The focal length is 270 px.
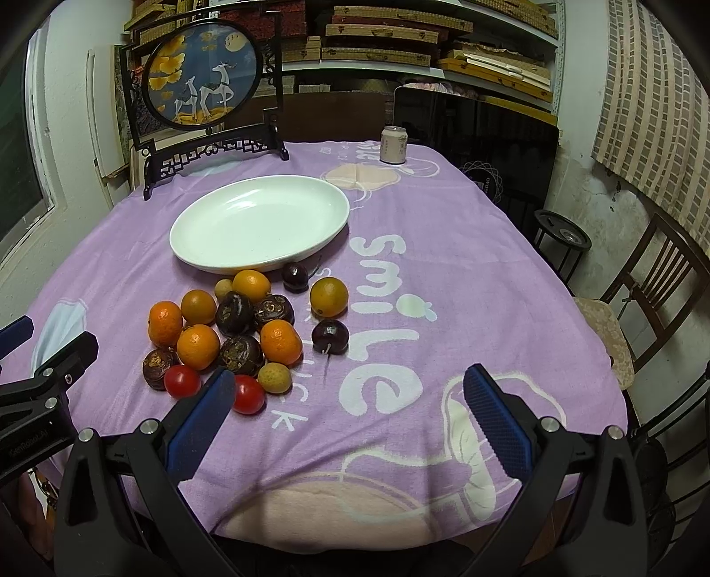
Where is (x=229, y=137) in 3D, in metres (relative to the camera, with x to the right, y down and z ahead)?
(-0.318, -0.397, 0.579)

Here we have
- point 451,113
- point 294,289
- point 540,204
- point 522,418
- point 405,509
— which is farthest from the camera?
point 540,204

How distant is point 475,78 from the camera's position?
3.198 ft

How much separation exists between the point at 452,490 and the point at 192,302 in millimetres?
267

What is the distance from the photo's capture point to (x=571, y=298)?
0.272m

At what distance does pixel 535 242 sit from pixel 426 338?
155.7 centimetres

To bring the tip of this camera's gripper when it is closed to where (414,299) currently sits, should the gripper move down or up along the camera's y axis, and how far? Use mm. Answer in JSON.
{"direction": "up", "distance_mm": 27}

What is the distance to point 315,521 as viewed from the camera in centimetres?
12.5

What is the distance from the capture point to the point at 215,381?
0.091 m

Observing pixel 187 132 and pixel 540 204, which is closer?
pixel 187 132

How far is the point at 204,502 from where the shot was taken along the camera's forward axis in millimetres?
123

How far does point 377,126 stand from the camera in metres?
1.165

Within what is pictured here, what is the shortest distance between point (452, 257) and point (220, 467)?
335 mm

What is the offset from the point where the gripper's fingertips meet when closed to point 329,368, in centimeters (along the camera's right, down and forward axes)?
(-2.0, 2.9, 9.2)

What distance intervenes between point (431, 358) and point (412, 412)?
0.057 meters

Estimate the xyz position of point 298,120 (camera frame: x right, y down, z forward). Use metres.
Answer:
(-0.258, -0.825, 1.132)

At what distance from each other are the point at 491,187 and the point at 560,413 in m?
1.407

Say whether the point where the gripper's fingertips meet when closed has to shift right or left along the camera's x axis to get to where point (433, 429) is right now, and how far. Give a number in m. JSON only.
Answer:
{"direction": "right", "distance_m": 0.058}

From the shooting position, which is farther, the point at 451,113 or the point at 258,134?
the point at 451,113

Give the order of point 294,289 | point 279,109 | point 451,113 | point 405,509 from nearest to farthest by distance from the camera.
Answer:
point 405,509, point 294,289, point 279,109, point 451,113

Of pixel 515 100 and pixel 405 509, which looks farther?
pixel 515 100

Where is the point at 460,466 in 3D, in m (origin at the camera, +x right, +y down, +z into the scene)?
(0.076, 0.123, 0.150)

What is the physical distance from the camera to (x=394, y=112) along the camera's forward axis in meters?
1.065

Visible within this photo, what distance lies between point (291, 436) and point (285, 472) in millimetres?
29

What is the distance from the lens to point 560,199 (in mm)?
1210

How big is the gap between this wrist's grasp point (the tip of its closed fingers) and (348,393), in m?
0.086

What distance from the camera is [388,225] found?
38.4cm
